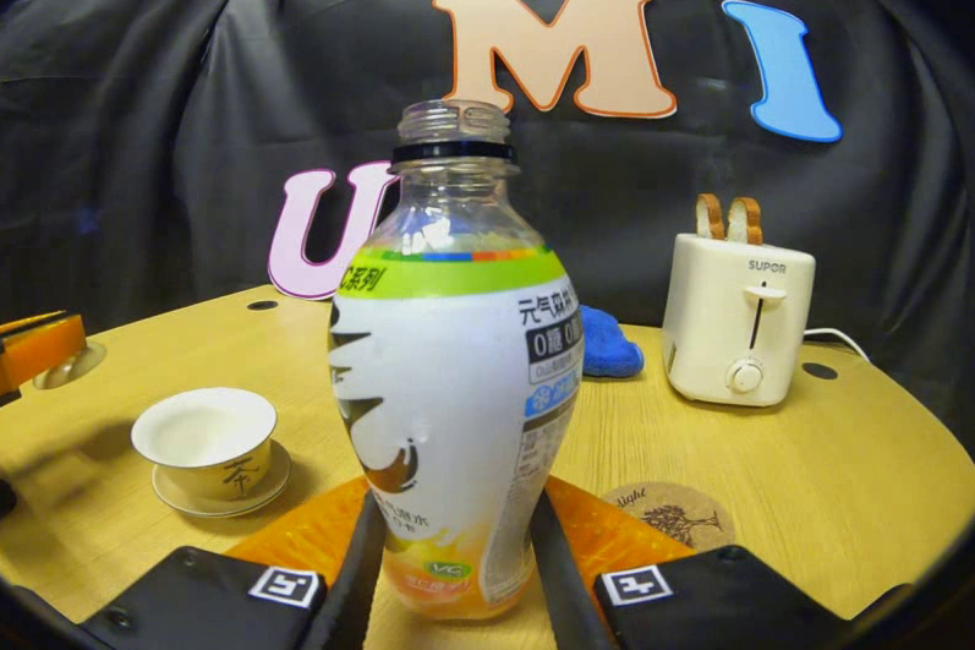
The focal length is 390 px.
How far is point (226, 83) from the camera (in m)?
0.87
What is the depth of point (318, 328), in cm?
63.2
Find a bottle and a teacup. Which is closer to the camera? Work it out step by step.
Bottle: pixel (458, 344), depth ≈ 7.4 cm
Teacup: pixel (202, 433), depth ≈ 20.1 cm
Depths: 7.4 < 20.1
Closer to the camera: bottle
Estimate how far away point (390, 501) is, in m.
0.09
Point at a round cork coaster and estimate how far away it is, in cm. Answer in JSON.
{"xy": [675, 509], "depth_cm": 19.3}
